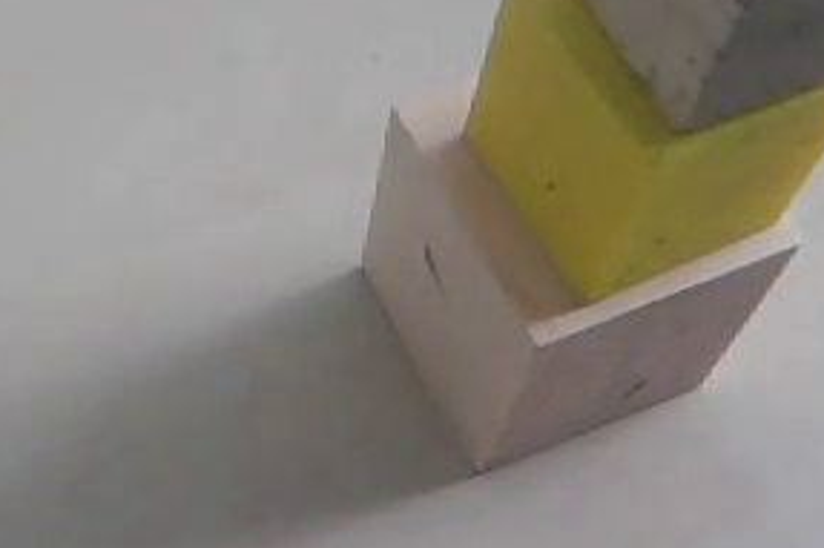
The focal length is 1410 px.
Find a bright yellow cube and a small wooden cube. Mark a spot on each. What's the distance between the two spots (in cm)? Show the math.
Bright yellow cube: pixel (621, 196), depth ≈ 31.6 cm
Small wooden cube: pixel (526, 368), depth ≈ 35.9 cm
Gap in the image plane ≈ 3.9 cm
Depth gap = 35.9 - 31.6 = 4.3 cm
Distance = √(gap in the image plane² + depth gap²) = √(3.9² + 4.3²) = 5.8 cm
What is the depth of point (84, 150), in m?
0.464
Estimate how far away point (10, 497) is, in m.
0.408
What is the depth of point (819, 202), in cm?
46.7
